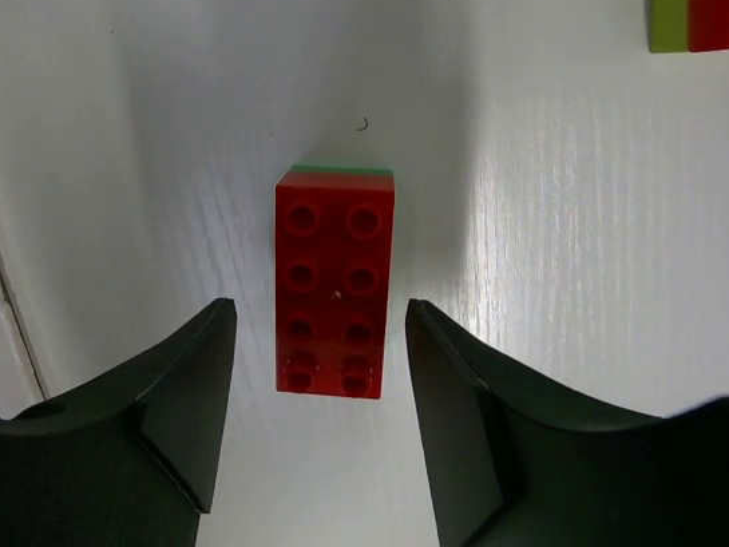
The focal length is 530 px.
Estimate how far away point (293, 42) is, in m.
0.15
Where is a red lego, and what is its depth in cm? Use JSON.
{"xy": [333, 213], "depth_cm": 13.9}
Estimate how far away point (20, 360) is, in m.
0.19
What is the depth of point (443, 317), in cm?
12.5
